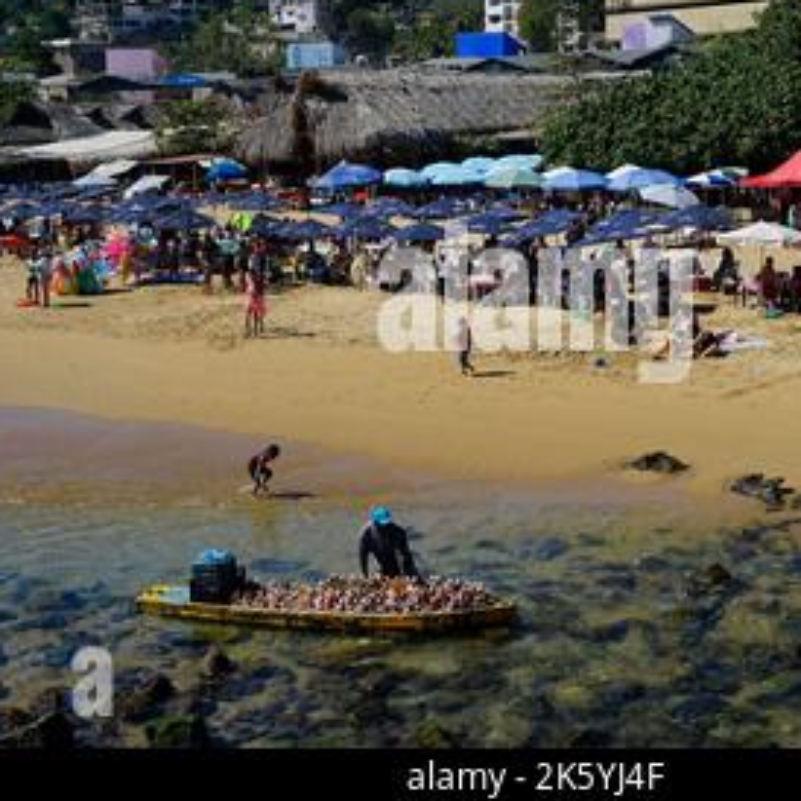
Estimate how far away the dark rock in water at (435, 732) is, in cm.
1063.3
